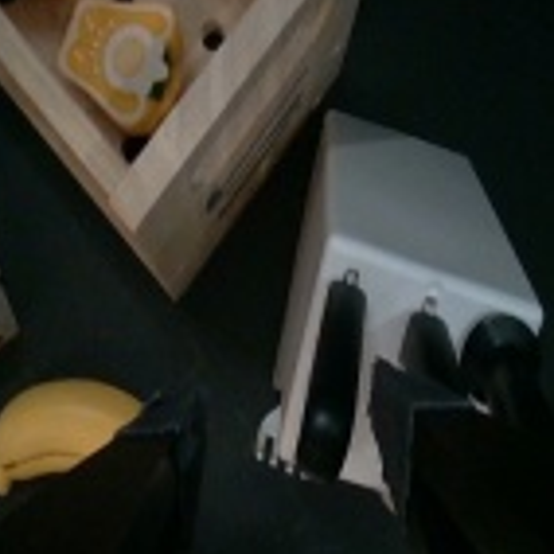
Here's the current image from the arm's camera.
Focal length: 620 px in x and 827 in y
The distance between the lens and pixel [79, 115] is 24 cm.
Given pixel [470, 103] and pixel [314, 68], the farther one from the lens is pixel [470, 103].
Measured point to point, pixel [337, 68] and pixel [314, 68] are 5 cm apart.
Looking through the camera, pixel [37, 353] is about 30 cm away.
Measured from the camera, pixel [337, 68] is 31 cm away.
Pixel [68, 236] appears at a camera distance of 31 cm.
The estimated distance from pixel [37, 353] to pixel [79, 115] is 10 cm.
